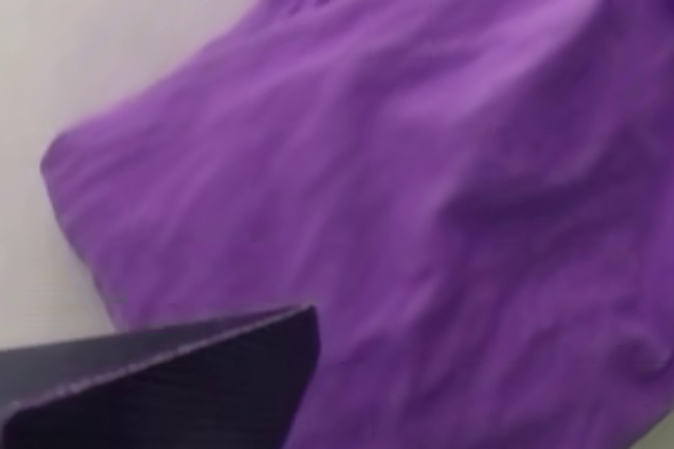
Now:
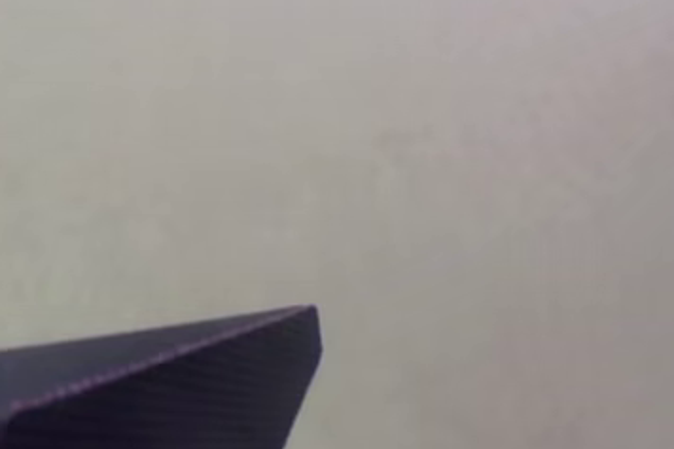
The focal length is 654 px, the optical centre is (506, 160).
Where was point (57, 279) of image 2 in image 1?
out of view
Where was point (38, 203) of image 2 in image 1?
out of view
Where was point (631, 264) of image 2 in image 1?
out of view
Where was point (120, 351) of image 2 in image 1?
on the gripper
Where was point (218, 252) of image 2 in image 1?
out of view
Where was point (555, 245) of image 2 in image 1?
out of view
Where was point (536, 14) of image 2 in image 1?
hidden
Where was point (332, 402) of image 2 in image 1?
out of view
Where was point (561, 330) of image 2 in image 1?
out of view
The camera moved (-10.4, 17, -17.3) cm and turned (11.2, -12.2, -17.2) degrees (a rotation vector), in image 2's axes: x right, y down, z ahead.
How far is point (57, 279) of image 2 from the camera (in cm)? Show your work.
In image 1: out of view, so can't triangulate
Depth ~ 21.3 cm
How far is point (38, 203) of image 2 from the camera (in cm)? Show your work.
In image 1: out of view, so can't triangulate
Depth ~ 21.7 cm
